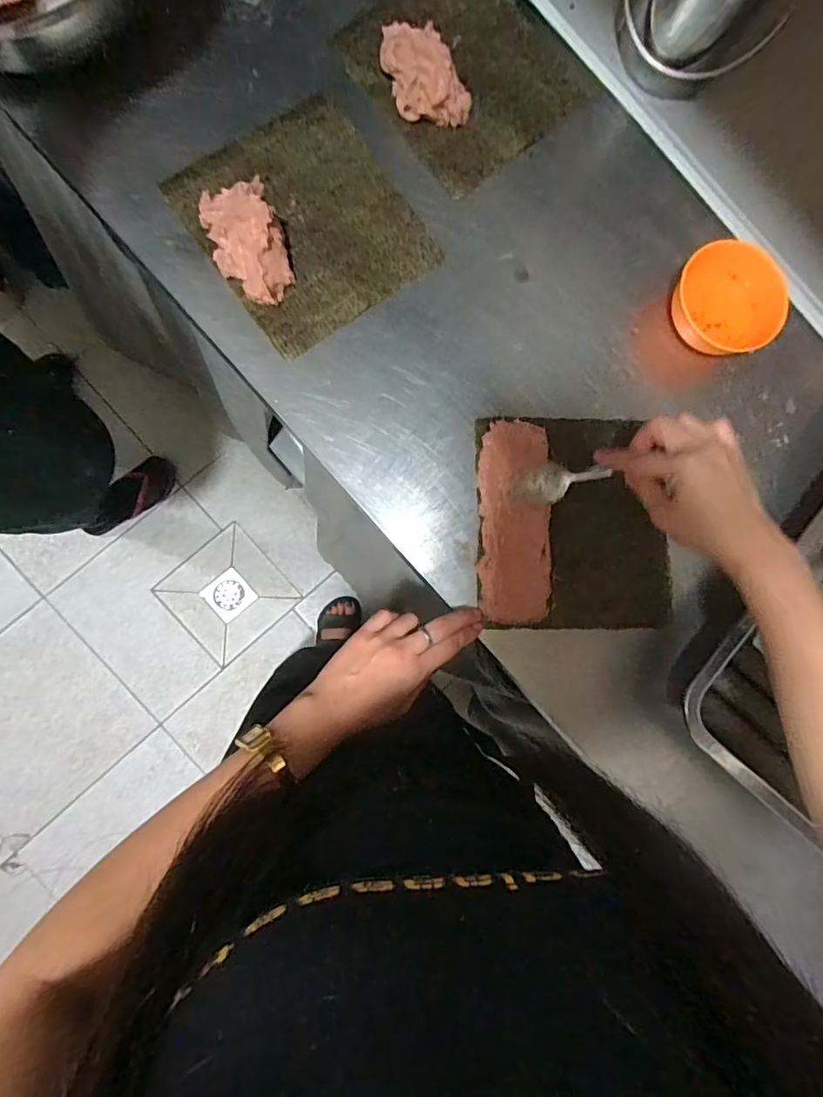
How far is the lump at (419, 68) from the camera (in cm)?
49.4
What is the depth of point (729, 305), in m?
0.479
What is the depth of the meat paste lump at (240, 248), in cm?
45.8
